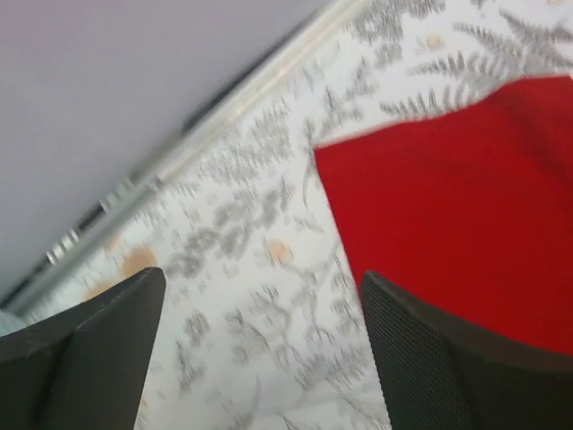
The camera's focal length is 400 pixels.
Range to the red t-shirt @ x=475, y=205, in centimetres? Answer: 23.5 centimetres
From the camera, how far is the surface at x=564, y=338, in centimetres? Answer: 20.8 centimetres
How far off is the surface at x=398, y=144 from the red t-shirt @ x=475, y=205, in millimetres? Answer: 59 millimetres
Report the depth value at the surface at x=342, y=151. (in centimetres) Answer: 26.7 centimetres
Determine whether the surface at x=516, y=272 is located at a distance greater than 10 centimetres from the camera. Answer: Yes
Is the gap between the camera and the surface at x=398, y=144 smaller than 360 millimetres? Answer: Yes
